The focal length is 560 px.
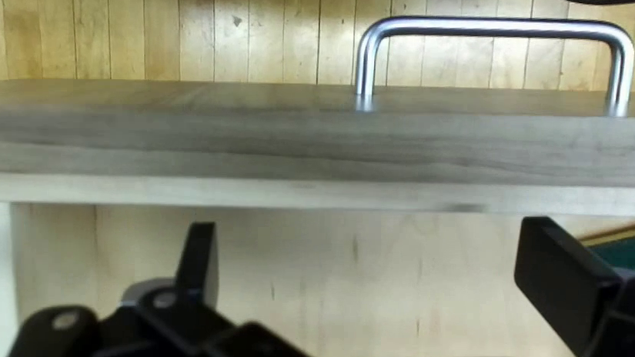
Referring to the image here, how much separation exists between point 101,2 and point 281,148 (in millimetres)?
895

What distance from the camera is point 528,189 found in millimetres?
166

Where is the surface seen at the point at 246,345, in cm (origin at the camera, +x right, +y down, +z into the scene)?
(-1.2, 2.8, 9.3)

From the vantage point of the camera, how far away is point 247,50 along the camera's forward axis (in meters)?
0.960

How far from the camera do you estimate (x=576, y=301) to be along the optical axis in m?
0.138

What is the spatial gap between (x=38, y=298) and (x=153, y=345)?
0.121 m

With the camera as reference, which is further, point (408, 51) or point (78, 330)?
point (408, 51)

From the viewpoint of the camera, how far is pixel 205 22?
94.6 cm

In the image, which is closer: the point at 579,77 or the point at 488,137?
the point at 488,137

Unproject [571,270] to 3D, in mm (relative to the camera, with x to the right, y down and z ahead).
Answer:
(59, 22, 140)

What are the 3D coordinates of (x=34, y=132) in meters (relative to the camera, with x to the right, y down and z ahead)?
(-0.074, -0.012, 0.141)

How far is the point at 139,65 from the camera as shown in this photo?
94.1cm

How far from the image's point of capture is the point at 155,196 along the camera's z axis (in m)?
0.154

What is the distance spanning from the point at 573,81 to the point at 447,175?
97.6 cm

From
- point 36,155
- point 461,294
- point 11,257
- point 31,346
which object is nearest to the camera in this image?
point 31,346

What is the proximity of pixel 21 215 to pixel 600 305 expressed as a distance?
173 millimetres

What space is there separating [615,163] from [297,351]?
0.117 m

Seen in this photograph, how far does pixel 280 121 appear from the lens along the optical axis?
0.149 meters

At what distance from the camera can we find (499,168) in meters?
0.163

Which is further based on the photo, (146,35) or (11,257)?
(146,35)

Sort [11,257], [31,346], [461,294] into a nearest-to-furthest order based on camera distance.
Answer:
1. [31,346]
2. [11,257]
3. [461,294]

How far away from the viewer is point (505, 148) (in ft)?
0.528

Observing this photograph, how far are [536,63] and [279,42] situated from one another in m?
0.443
